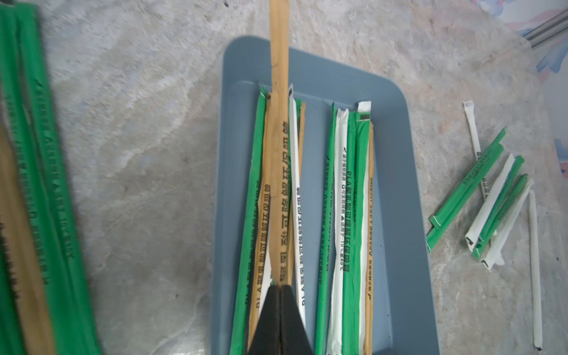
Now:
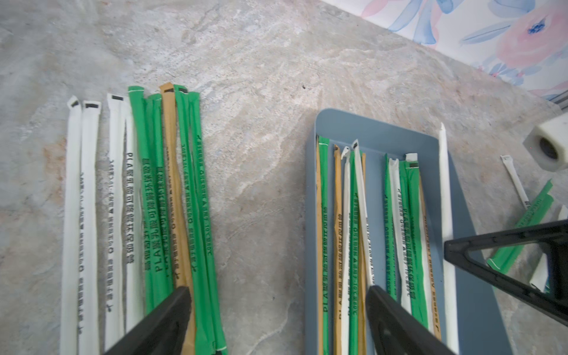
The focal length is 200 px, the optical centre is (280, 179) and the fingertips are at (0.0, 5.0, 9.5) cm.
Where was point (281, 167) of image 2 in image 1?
[188, 125]
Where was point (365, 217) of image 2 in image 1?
[296, 186]
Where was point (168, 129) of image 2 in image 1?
out of view
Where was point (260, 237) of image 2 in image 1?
[157, 223]
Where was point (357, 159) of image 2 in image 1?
[291, 110]
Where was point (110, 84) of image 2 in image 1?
out of view
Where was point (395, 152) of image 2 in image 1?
[346, 100]
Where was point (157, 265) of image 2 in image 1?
out of view
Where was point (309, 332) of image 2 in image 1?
[216, 332]
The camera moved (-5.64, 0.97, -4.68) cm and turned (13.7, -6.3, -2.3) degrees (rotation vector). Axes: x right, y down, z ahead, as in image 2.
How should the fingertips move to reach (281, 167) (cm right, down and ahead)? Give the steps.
Same point in image 1: (188, 125)
Lens distortion: small
Corrected for the turn = (188, 125) rotated by (-13.7, 6.3, 2.3) degrees = (217, 172)
Disparity in x = 217 - 281 = -64 px
Pixels from centre = 217 - 280 = -63 px
Depth = (focal length * move right - pixels from centre * move ahead) / disparity = (200 * (-5.64) - (-63) * (-4.68)) / (-64) = (-1128 - 294.84) / (-64) = -1422.84 / (-64) = 22.2 cm
Right of the camera = (x - centre x) * depth / focal length = (281 - 280) * 22.2 / 200 = 0.1 cm
Down from the camera = (y - centre y) * depth / focal length = (167 - 179) * 22.2 / 200 = -1.3 cm
Offset = (right, down, depth) - fingertips = (0.1, -1.3, 22.2) - (0.0, 5.0, 9.5) = (0.1, -6.3, 12.7) cm
Is that point where the fingertips would close? no
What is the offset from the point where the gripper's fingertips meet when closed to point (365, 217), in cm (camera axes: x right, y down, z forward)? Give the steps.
Same point in image 1: (296, 186)
Lens distortion: small
Corrected for the turn = (296, 186) rotated by (-13.7, 6.3, 2.3) degrees = (318, 237)
Disparity in x = 318 - 365 = -47 px
Pixels from centre = 318 - 280 = 38 px
Depth = (focal length * move right - pixels from centre * move ahead) / disparity = (200 * (-5.64) - 38 * (-4.68)) / (-47) = (-1128 - (-177.84)) / (-47) = -950.16 / (-47) = 20.2 cm
Right of the camera: about 8.6 cm
Down from the camera: about 3.7 cm
Offset = (right, down, depth) - fingertips = (8.6, 3.7, 20.2) - (0.0, 5.0, 9.5) = (8.6, -1.3, 10.7) cm
Is that point where the fingertips would close? no
